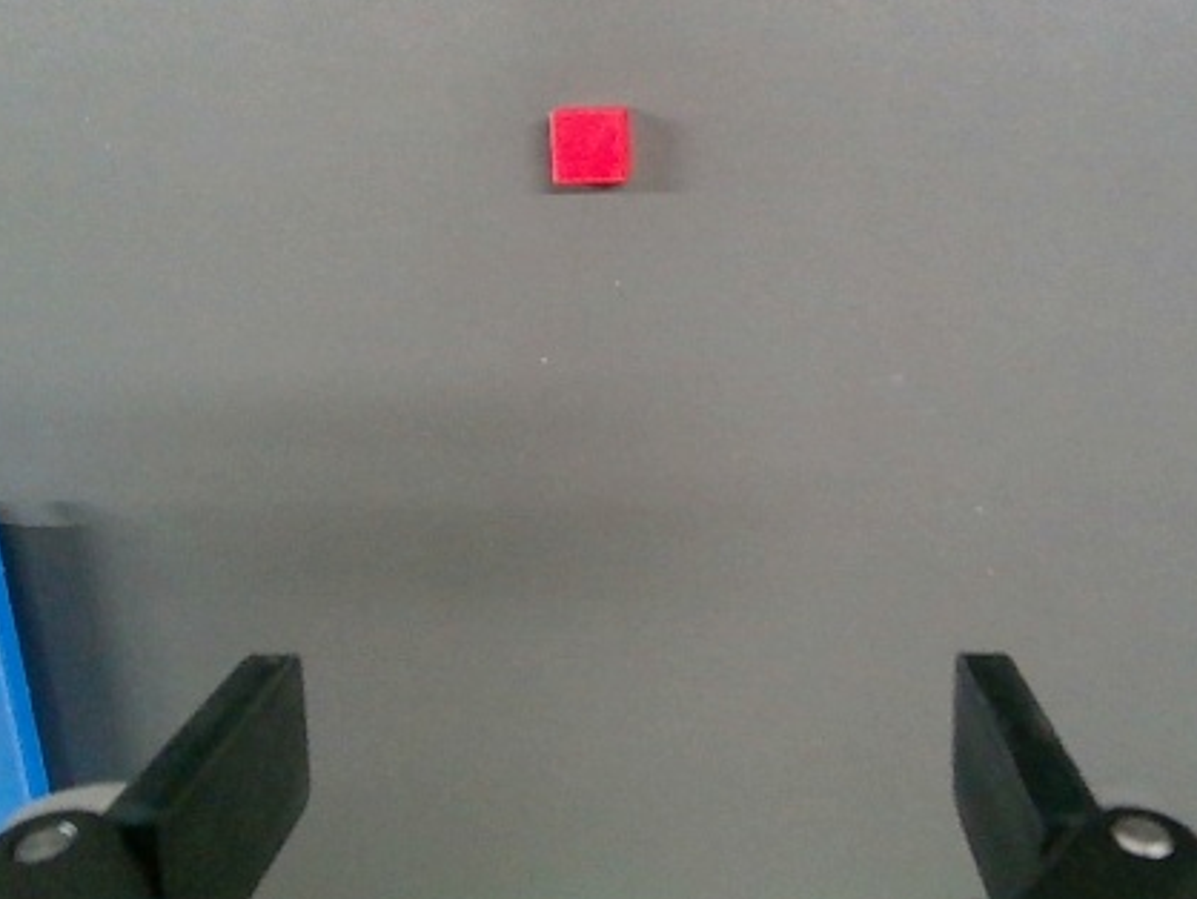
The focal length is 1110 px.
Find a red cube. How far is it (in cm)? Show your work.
Pixel: (594, 156)
Edges: (551, 146), (631, 146)
Apparent size = 631 - 551 = 80 px
Real size ≈ 4.1 cm
Distance from the camera = focal length · real size / apparent size = 1110 · 4.1 / 80 = 56.9 cm
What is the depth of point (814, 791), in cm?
64.1
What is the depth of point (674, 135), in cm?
57.4
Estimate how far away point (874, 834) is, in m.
0.645
